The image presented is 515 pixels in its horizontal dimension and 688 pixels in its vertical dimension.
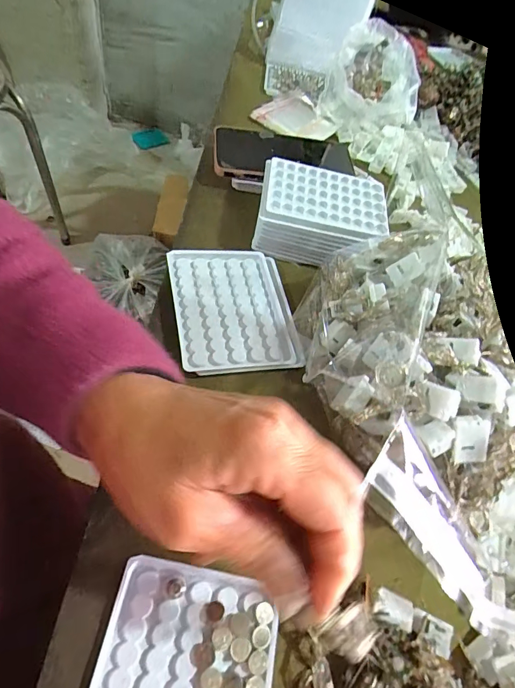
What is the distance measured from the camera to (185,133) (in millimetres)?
1864

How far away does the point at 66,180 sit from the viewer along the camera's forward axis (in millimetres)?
1640

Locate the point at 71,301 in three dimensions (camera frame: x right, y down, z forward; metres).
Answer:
(-0.102, -0.023, 0.228)

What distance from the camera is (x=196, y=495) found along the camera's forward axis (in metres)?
0.165

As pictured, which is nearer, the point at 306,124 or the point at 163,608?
the point at 163,608

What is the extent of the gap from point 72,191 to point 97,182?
109 millimetres

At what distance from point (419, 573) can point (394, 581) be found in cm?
1.9

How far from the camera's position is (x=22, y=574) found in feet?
1.094

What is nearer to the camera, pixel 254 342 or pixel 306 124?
pixel 254 342

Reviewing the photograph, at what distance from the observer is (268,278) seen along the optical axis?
16.20 inches

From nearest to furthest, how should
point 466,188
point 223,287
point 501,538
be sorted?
point 501,538 → point 223,287 → point 466,188

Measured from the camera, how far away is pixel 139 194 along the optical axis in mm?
1622

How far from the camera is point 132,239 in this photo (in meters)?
1.215

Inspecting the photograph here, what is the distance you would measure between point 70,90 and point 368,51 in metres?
1.400

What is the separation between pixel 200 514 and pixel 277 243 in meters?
0.314

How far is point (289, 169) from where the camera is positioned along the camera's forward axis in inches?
17.28

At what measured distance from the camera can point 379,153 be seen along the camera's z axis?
0.567 m

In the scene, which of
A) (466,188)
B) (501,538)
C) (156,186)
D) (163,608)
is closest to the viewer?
(163,608)

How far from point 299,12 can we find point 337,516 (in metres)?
0.681

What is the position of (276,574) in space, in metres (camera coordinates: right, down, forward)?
(0.008, 0.095, 0.171)

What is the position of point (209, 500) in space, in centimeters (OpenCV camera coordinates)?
(-2.0, 6.4, 16.8)

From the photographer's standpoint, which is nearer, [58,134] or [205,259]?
[205,259]

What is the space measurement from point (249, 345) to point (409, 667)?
0.778 feet
